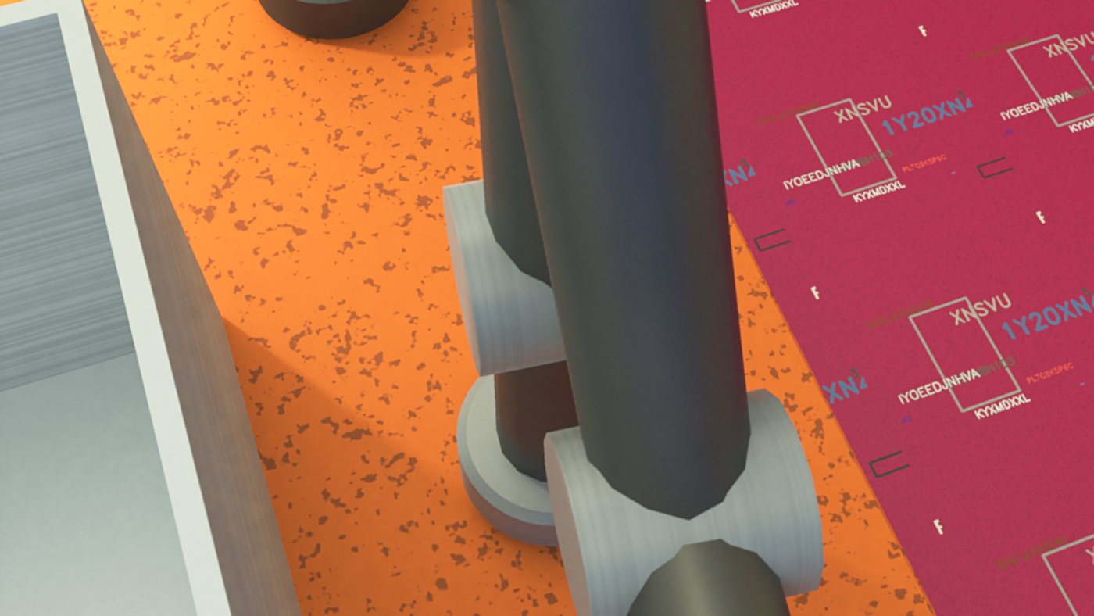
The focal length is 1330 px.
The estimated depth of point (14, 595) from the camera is 0.540m.
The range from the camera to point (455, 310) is 0.607m.
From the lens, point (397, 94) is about 0.662m away.
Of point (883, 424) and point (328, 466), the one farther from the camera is point (883, 424).
